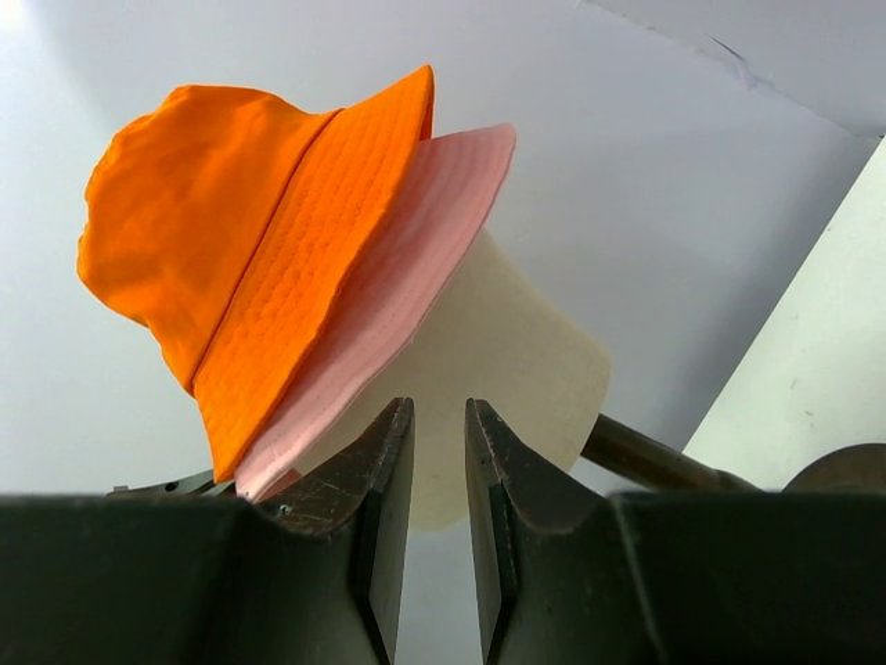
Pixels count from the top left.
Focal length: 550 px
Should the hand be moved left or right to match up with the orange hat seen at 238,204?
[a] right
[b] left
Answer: [b] left
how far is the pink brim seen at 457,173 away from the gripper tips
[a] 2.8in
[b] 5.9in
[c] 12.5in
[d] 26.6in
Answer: [b] 5.9in
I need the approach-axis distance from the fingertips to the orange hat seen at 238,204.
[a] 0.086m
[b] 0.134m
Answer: [b] 0.134m
